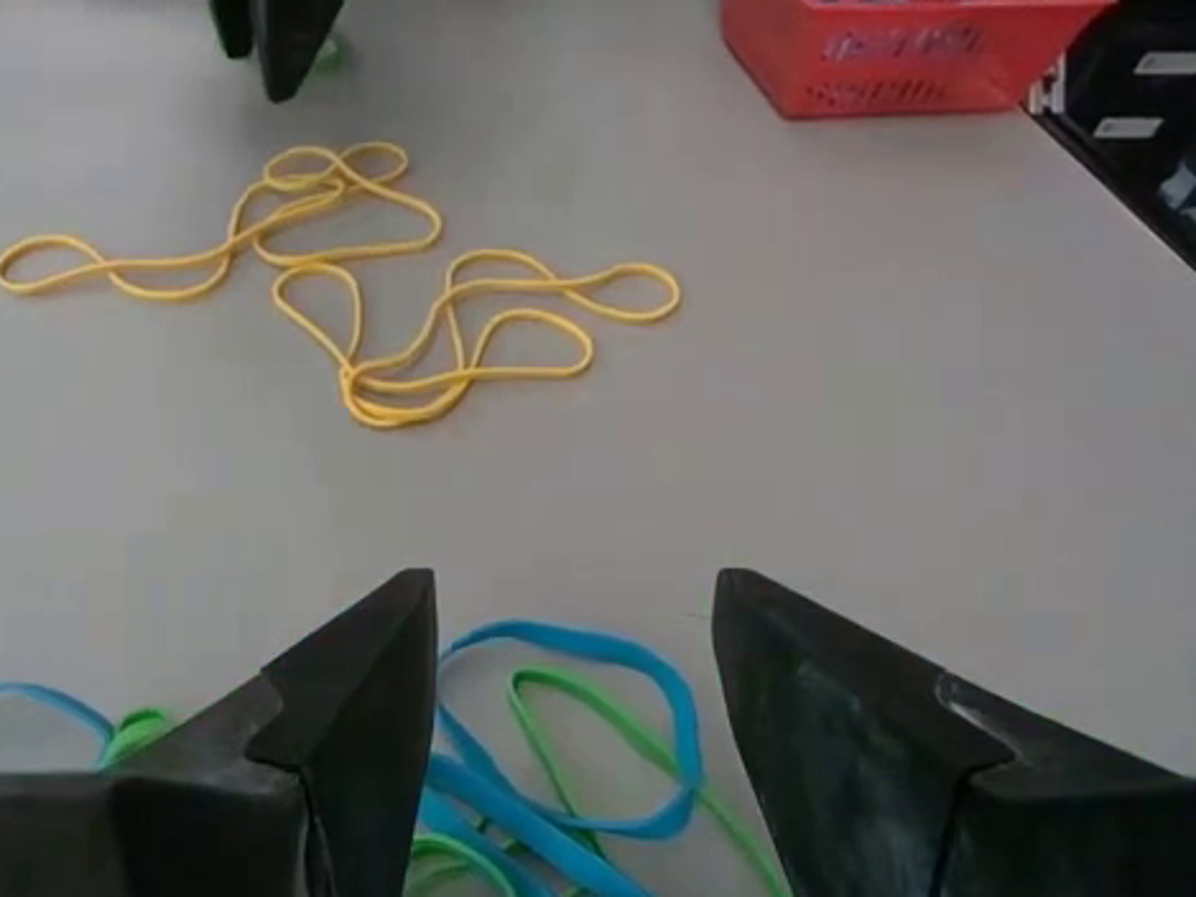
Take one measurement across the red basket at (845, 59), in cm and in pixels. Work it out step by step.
Actual size ≈ 14.8 cm
Edges: (738, 58), (1057, 58)
Apparent size = 1057 - 738 = 319 px
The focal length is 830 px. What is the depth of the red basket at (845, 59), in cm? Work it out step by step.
Depth = focal length · actual size / apparent size = 830 · 14.8 / 319 = 38.5 cm
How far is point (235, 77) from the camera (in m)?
0.381
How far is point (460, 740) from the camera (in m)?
0.188
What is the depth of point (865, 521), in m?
0.240
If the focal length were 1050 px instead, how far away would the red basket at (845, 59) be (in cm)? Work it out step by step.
Depth = focal length · actual size / apparent size = 1050 · 14.8 / 319 = 48.7 cm
